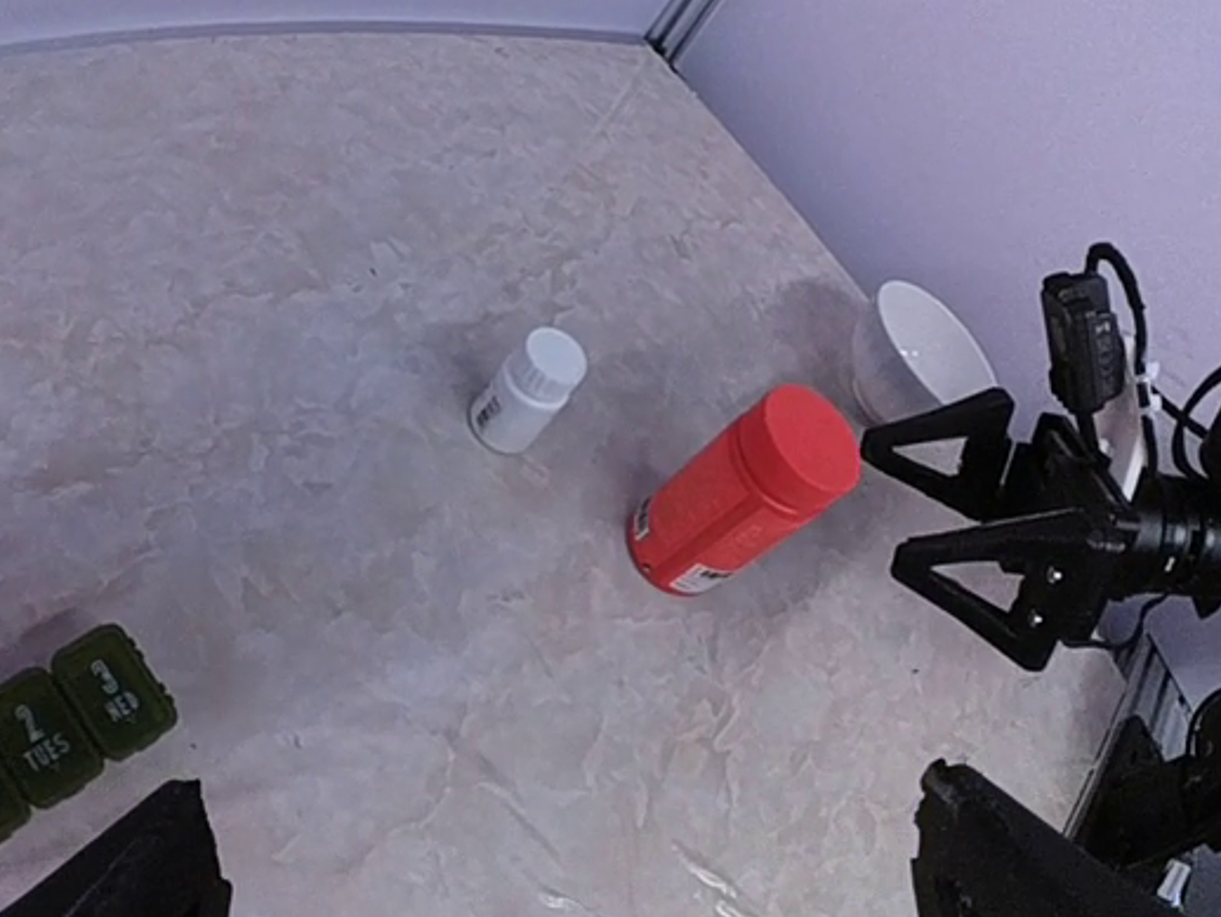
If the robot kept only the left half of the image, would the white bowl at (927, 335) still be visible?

No

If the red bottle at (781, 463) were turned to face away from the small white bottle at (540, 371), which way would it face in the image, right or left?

Right

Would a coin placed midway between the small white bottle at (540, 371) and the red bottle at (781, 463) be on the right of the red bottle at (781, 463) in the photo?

No

